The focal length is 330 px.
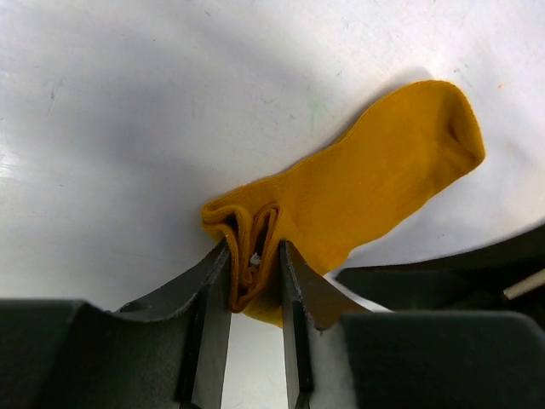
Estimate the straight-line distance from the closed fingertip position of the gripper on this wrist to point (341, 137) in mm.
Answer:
73

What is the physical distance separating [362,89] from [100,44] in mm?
120

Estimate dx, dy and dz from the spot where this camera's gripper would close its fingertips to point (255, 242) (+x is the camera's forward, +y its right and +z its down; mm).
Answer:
(3, -1, -1)

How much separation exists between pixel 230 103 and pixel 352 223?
10.4 centimetres

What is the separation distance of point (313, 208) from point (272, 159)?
0.124 feet

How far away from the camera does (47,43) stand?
98 mm

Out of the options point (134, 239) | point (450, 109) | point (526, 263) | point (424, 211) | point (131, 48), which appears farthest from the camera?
point (424, 211)

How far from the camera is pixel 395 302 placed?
210 mm

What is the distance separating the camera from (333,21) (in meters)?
0.15

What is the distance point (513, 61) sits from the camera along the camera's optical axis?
23.5 centimetres

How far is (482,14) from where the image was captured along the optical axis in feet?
0.65

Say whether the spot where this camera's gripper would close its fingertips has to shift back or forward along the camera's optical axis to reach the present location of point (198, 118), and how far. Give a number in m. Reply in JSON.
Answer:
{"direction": "back", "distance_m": 0.018}

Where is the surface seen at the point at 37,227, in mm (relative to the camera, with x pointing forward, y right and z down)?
(115, -82, 7)

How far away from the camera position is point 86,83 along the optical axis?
107mm

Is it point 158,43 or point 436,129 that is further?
point 436,129

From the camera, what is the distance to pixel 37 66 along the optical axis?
9.9 cm

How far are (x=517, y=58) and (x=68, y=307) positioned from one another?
1.001 feet

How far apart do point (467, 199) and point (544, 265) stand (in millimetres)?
127

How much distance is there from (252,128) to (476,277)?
0.14 metres

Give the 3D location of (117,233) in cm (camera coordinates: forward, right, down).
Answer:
(13.1, -6.1, 1.0)

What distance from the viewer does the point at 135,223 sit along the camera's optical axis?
0.439 feet

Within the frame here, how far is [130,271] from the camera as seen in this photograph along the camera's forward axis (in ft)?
0.46

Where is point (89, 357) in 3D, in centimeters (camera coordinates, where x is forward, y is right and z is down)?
(3.9, -2.1, 1.8)

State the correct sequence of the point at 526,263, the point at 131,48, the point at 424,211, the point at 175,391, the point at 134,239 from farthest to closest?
the point at 424,211 > the point at 526,263 > the point at 134,239 > the point at 131,48 > the point at 175,391

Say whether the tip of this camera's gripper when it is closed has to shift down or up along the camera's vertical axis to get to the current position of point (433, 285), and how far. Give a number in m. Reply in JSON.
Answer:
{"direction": "down", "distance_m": 0.028}

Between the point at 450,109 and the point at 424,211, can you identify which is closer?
the point at 450,109

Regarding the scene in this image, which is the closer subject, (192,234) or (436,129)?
(192,234)
